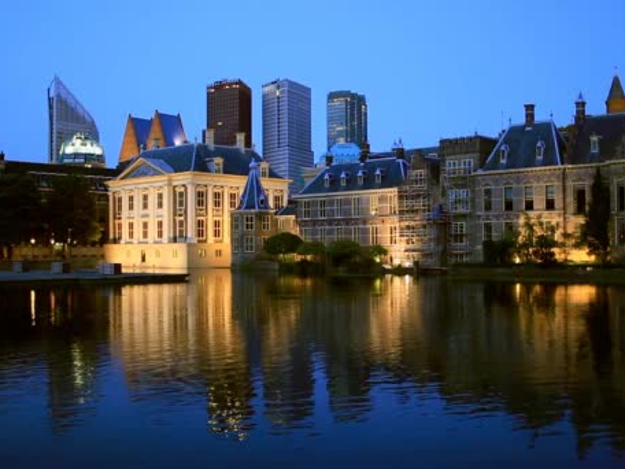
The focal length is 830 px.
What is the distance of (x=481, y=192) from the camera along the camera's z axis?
7564 cm

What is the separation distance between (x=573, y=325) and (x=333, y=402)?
15363 mm

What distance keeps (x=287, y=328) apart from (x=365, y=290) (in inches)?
880

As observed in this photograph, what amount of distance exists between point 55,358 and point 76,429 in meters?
8.40

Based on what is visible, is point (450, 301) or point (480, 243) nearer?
point (450, 301)

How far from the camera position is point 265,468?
12.3m

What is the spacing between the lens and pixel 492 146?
260ft

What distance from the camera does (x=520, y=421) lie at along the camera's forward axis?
1490 cm

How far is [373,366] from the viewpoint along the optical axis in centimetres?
2075

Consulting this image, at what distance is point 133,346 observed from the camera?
81.6 ft

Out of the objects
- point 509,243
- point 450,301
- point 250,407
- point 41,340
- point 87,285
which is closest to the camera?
point 250,407

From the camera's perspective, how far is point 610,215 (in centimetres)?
6717

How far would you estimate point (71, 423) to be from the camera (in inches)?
591

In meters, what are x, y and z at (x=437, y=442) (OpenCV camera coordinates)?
(2.06, 3.41, 13.60)

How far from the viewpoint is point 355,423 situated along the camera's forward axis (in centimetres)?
1500

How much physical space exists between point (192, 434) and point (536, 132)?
64.7m

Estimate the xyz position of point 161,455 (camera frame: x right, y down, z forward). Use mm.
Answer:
(-2365, 3457, 12938)

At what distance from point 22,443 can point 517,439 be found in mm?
8168

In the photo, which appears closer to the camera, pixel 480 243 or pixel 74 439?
pixel 74 439

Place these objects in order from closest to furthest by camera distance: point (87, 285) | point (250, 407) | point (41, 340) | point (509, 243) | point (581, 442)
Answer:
1. point (581, 442)
2. point (250, 407)
3. point (41, 340)
4. point (87, 285)
5. point (509, 243)

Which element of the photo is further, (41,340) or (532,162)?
(532,162)

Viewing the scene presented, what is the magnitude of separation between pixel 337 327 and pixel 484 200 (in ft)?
160

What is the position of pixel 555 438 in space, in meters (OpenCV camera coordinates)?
(4.06, 3.40, 13.81)
